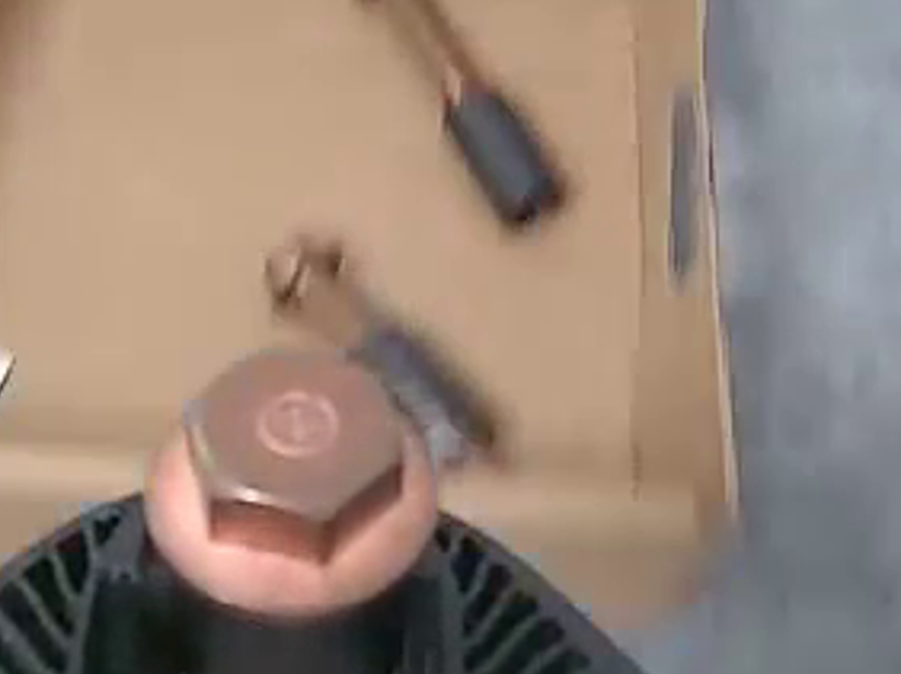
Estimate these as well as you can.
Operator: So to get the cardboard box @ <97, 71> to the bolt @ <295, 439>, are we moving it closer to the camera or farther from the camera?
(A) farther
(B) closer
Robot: (B) closer
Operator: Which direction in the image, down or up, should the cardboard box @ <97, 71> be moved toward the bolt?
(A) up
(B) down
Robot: (B) down
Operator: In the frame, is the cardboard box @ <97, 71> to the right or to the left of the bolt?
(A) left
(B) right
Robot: (A) left
